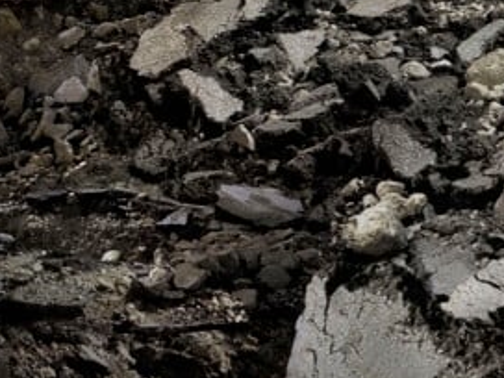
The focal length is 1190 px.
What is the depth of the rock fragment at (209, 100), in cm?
436.7
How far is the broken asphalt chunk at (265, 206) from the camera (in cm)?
386.7
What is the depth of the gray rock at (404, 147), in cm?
396.9
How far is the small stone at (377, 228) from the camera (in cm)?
360.7
